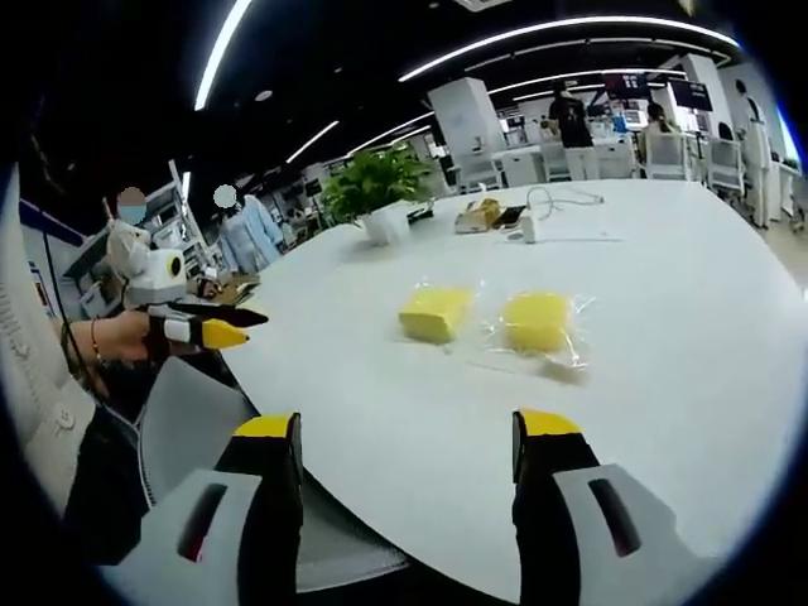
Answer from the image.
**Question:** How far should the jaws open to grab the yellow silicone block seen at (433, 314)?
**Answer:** roughly 0.087 meters

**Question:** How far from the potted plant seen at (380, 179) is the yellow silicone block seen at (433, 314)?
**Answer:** roughly 0.593 meters

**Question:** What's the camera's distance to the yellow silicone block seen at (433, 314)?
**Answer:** roughly 0.358 meters

